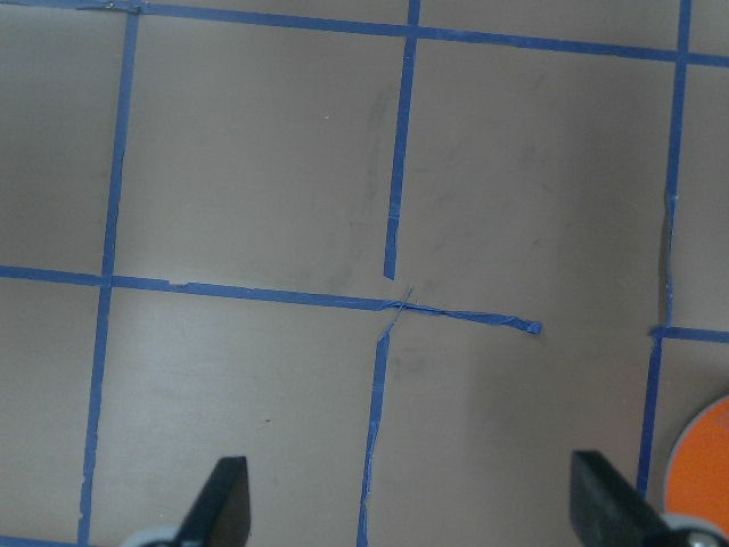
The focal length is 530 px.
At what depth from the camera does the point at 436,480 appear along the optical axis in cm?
45.8

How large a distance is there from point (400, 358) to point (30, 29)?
43.3 cm

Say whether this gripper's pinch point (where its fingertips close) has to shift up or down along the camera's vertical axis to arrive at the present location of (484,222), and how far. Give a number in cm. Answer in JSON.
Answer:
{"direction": "up", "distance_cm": 10.3}

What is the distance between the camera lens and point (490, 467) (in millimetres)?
458

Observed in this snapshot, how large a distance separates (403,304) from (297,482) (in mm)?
179

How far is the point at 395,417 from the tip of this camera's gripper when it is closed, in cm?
30.5

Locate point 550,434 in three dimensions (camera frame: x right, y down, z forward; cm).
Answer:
(16.0, 13.8, 45.7)

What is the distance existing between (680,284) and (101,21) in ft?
1.813

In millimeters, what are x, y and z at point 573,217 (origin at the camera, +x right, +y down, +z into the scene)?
(180, -50, 458)

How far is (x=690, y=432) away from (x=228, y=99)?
0.486 metres

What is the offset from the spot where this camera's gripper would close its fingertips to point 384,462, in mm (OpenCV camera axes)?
(4, 104, 298)

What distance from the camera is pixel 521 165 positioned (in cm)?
45.8

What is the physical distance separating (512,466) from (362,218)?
0.251 m

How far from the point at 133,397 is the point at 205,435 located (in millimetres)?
71

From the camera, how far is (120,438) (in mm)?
459

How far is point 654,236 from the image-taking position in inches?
18.00

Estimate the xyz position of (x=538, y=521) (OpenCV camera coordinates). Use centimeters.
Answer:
(14.9, 21.3, 45.7)

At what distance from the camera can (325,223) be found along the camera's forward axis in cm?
45.8

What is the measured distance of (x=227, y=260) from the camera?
459mm

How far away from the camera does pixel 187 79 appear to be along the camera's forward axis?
459mm

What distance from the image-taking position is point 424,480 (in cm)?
45.8

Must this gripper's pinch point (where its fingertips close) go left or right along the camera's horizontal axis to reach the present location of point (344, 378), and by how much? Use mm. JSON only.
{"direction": "left", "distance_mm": 31}
